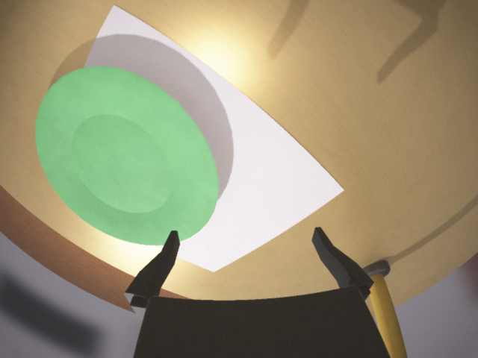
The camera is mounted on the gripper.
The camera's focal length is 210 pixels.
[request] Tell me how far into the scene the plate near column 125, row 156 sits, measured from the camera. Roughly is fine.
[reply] Estimated at 0.20 meters.
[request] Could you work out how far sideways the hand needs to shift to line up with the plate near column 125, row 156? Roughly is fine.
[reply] About 0.12 meters left.
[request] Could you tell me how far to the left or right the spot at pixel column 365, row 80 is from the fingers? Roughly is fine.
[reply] 0.11 meters right, approximately.
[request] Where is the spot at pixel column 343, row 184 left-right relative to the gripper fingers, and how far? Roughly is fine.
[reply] 0.12 meters right to line up with the spot at pixel column 343, row 184.
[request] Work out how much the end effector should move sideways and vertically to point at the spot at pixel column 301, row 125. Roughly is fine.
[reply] 0.05 meters right and 0.06 meters up, roughly.
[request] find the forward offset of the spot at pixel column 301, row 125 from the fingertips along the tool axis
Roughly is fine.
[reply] 0.08 meters.
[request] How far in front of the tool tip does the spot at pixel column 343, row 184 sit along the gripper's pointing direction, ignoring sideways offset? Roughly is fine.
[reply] I'd say 0.09 meters.
